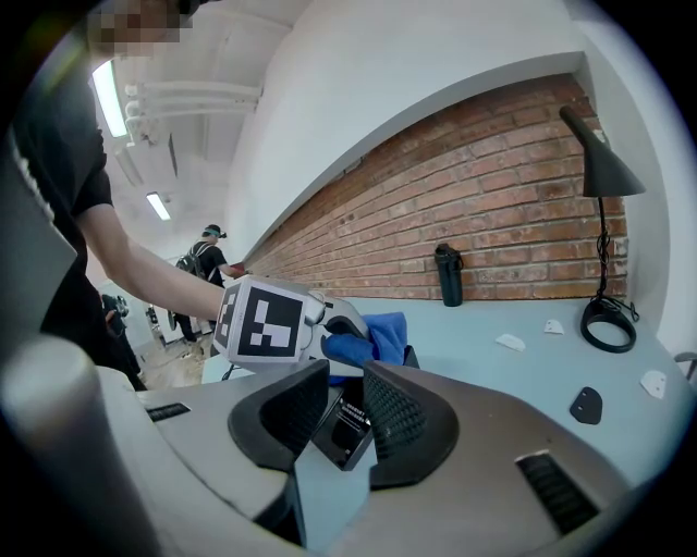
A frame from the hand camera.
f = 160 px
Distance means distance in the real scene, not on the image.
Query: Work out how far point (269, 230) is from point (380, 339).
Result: approx 154.0 centimeters
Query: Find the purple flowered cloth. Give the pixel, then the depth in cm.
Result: I'd need a view that shows the purple flowered cloth, and this one doesn't.
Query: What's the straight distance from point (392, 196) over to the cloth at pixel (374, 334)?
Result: About 60.1 centimeters apart.
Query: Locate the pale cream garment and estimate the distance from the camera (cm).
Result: I can't see the pale cream garment here.
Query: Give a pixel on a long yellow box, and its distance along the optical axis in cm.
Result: I can't answer that: there isn't a long yellow box in the photo.
